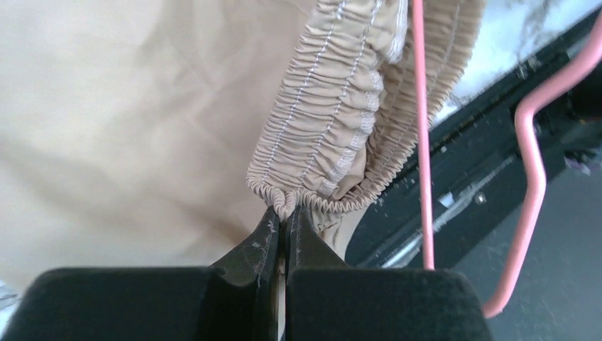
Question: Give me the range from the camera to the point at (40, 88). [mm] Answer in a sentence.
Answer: Along the camera's viewing axis, the point at (40, 88) is 192 mm out.

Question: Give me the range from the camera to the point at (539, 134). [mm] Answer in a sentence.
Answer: Along the camera's viewing axis, the point at (539, 134) is 356 mm out.

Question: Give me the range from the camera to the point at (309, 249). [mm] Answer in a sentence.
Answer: Along the camera's viewing axis, the point at (309, 249) is 90 mm out.

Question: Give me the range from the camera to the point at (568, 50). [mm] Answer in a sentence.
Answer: Along the camera's viewing axis, the point at (568, 50) is 360 mm out.

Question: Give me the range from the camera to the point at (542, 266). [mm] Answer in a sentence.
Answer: Along the camera's viewing axis, the point at (542, 266) is 391 mm out.

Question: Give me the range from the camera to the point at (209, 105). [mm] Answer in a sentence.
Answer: Along the camera's viewing axis, the point at (209, 105) is 228 mm out.

